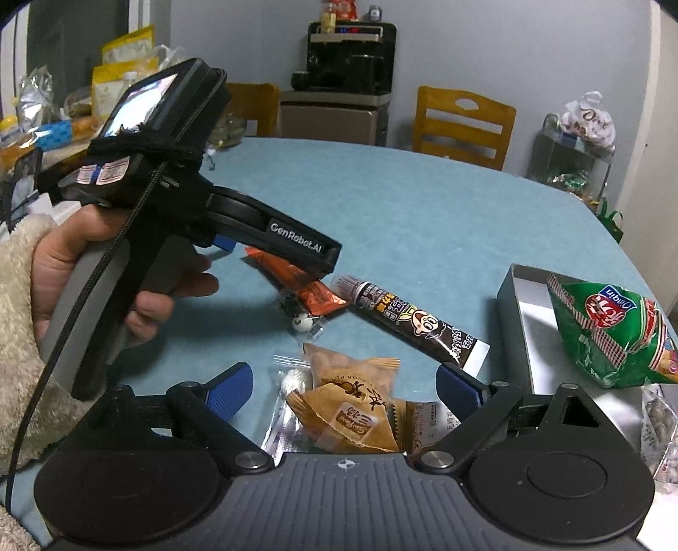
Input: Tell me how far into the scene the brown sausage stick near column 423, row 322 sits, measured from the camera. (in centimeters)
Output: roughly 22.1 centimeters
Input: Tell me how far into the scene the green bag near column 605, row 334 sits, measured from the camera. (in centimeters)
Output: roughly 15.6 centimeters
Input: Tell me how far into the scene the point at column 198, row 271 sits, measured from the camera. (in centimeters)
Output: roughly 19.3 centimeters
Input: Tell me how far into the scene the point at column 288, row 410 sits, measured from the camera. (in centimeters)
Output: roughly 17.7 centimeters
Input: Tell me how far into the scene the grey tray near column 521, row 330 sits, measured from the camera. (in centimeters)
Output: roughly 18.6 centimeters
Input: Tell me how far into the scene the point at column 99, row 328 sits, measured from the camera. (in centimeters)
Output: roughly 13.2 centimeters
